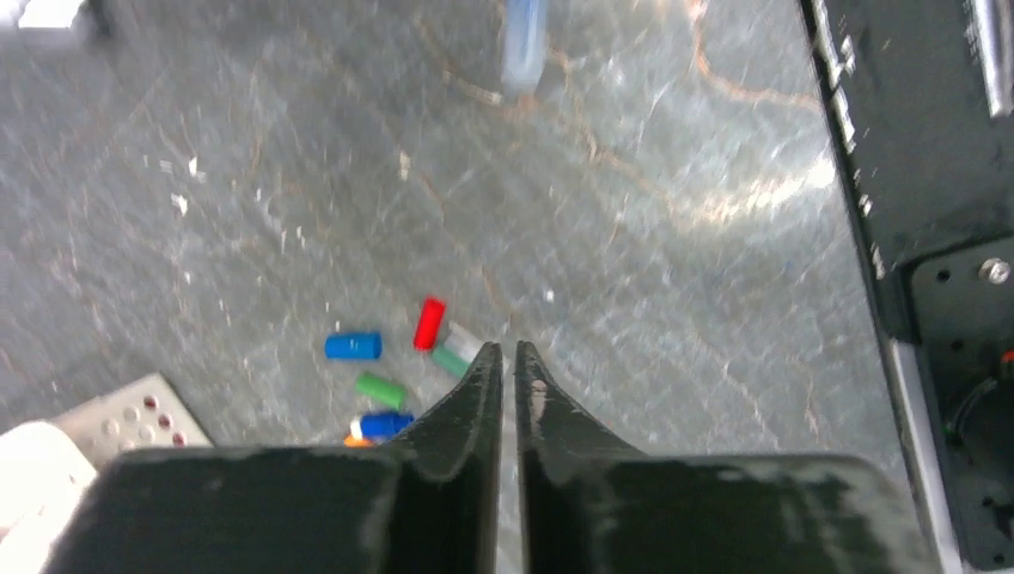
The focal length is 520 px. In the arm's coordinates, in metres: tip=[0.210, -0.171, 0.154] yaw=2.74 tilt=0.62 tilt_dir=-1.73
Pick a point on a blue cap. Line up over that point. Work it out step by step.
Blue cap: pixel (347, 346)
Spot straight below the gripper: (554, 250)
Gap right in the picture ≈ -0.121 m
Gap up in the picture ≈ -0.058 m
Picture right, in the arm's axes = (cos(yaw), sin(yaw)) = (cos(2.74), sin(2.74)) = (-0.920, 0.391)
Picture up, in the arm's axes = (-sin(yaw), cos(yaw)) = (-0.391, -0.920)
Move = gap right × picture right + gap up × picture up = -0.121 × (-0.920, 0.391) + (-0.058) × (-0.391, -0.920) = (0.134, 0.006) m
Goal = tip + move = (0.210, -0.171) + (0.134, 0.006) = (0.344, -0.165) m
Distance to move = √(0.134² + 0.006²) = 0.134 m
Already lined up (within 0.02 m)? 0.134 ≥ 0.02, so no
